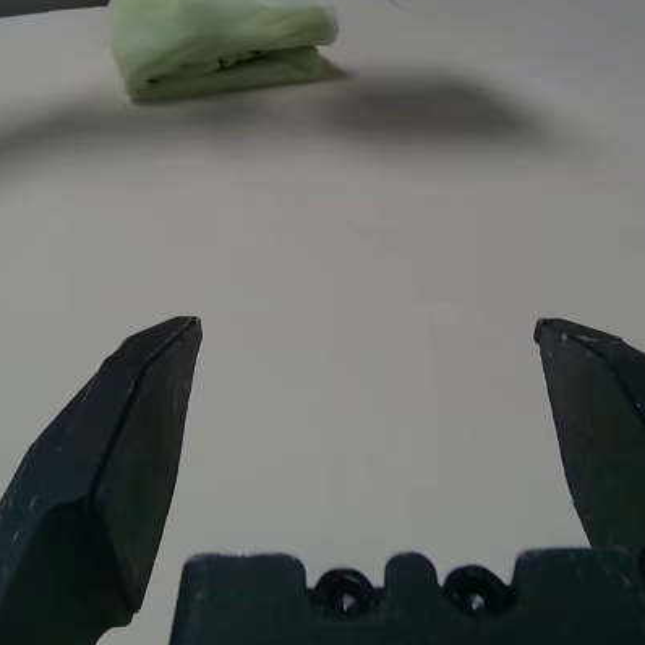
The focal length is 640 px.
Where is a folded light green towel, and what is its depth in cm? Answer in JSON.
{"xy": [222, 41], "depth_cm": 49.5}
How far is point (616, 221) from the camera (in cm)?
36.3
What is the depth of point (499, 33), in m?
0.63
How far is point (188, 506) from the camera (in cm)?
20.7
